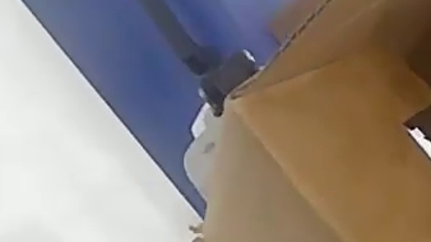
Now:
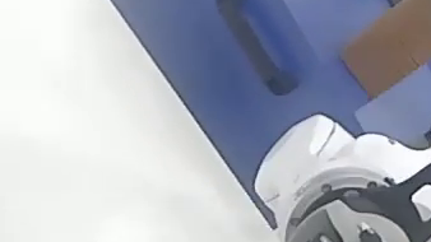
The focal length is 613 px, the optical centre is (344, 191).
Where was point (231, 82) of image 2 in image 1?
[146, 60]
